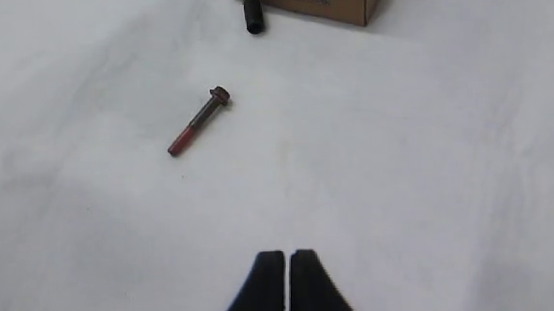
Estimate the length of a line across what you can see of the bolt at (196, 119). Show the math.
Physical size ≈ 7.2 cm
Edges: (168, 150), (224, 90)
Size in the image = √((224 - 168)² + (150 - 90)²) = 82 px
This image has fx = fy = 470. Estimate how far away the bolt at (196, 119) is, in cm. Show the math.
Depth = focal length · physical size / size in the image = 470 · 7.2 / 82 = 41.3 cm
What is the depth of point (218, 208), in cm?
37.4
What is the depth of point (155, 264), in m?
0.359
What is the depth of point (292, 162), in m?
0.385
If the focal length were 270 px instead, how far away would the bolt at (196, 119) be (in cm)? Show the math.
Depth = focal length · physical size / size in the image = 270 · 7.2 / 82 = 23.7 cm
